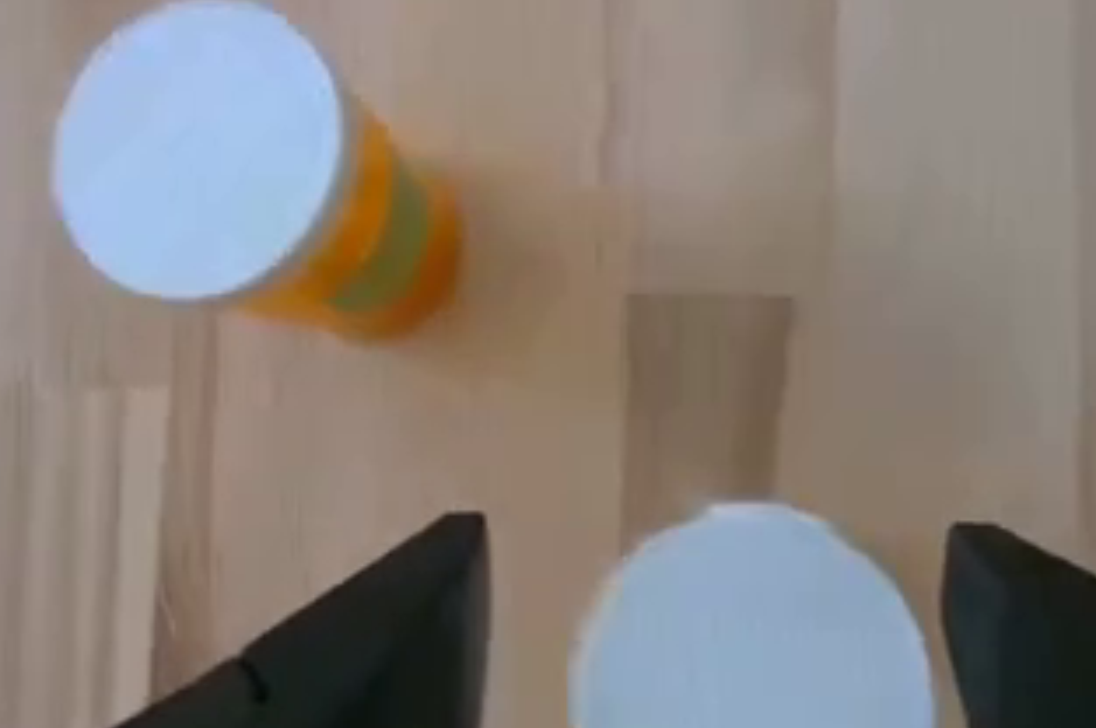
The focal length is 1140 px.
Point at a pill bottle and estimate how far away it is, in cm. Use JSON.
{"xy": [246, 201], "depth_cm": 15.9}
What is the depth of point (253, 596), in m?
0.22
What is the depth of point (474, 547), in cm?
9.9
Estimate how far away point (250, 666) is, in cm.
7.3
